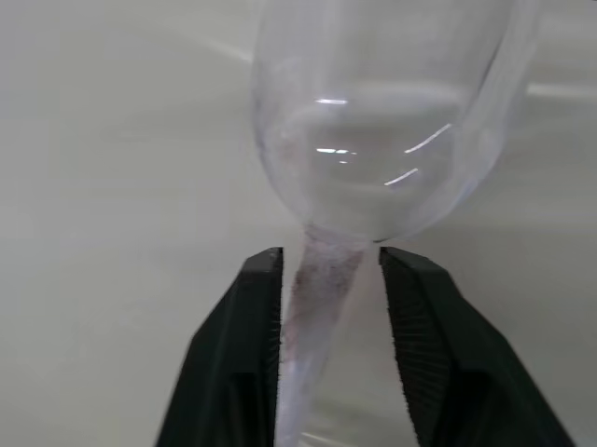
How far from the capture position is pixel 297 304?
98 millimetres

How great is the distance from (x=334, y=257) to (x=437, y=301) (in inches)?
1.45

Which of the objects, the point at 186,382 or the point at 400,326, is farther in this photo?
the point at 400,326

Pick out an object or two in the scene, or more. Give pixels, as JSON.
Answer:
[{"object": "wine glass", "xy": [373, 121]}]

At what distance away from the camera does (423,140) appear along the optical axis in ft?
0.36

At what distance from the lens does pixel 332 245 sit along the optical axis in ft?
0.34

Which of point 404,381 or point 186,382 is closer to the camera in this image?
point 186,382

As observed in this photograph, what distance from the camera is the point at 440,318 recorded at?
0.218ft

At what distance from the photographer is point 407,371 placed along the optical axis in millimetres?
78

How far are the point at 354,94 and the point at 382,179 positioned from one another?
1.16 inches

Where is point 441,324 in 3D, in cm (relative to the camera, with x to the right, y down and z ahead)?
(2.6, 1.8, 6.5)

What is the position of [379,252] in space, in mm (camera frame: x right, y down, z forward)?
(22, 7, 94)

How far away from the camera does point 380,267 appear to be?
10.0 cm

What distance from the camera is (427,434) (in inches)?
2.65

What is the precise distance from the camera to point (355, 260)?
102mm
